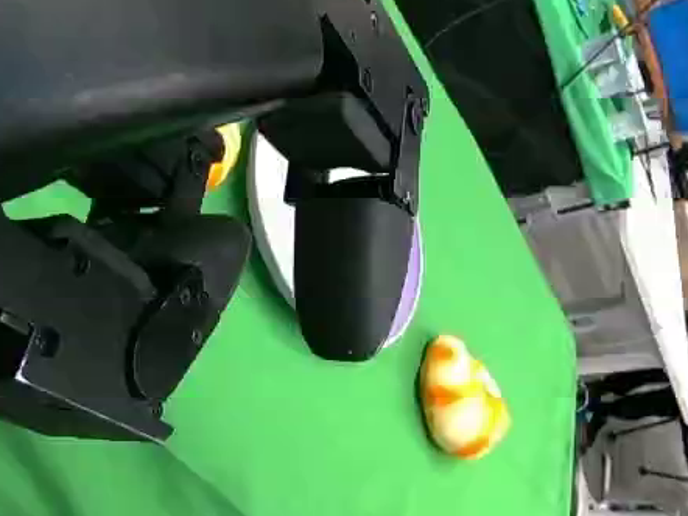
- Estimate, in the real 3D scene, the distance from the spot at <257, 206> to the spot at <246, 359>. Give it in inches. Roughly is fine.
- Around 4 inches.
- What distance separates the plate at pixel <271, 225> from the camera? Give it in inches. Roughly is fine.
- Somewhere near 16 inches.
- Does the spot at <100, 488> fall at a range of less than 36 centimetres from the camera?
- yep
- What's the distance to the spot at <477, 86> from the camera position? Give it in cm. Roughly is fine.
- The depth is 106 centimetres.
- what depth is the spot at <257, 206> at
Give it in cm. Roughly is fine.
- I'd say 36 centimetres.
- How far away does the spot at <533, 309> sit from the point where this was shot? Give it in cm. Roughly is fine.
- Estimated at 79 centimetres.
